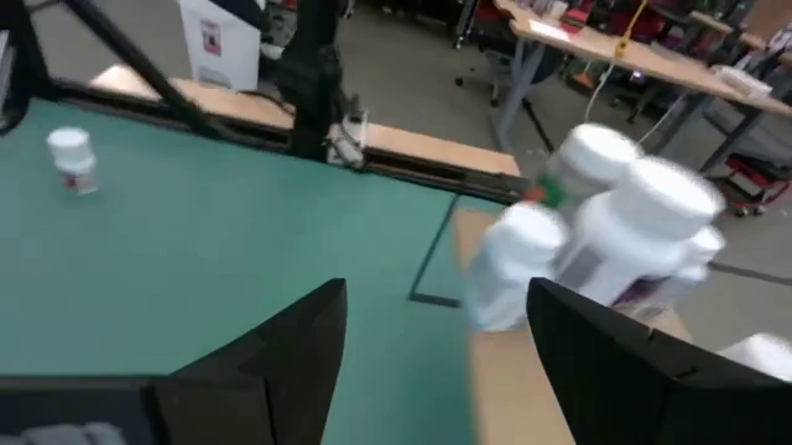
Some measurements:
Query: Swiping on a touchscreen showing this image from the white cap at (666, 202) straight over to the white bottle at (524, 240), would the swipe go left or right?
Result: Left
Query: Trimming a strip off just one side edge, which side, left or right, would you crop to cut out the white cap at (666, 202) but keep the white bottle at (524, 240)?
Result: Right
